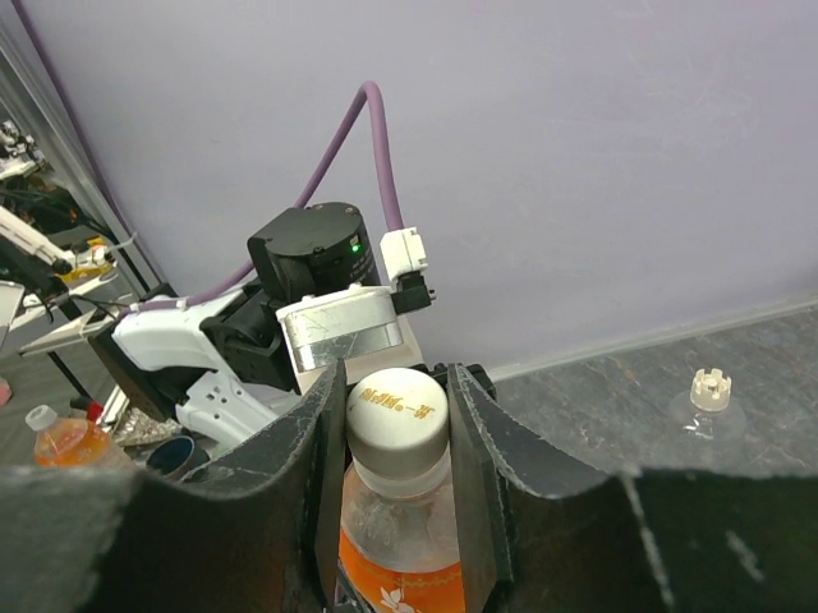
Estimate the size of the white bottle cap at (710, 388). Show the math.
Real size ≈ 3.8 cm
Edge pixels: (710, 370), (710, 411)
Size in the image = 411 - 370 = 41 px
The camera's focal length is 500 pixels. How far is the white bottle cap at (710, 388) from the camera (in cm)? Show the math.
Distance from the camera = focal length * real size / size in the image = 500 * 3.8 / 41 = 46.3 cm
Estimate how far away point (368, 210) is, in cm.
67.9
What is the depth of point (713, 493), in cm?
3.4
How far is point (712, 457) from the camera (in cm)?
59.6
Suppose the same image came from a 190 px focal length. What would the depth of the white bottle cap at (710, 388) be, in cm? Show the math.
Distance from the camera = focal length * real size / size in the image = 190 * 3.8 / 41 = 17.6 cm
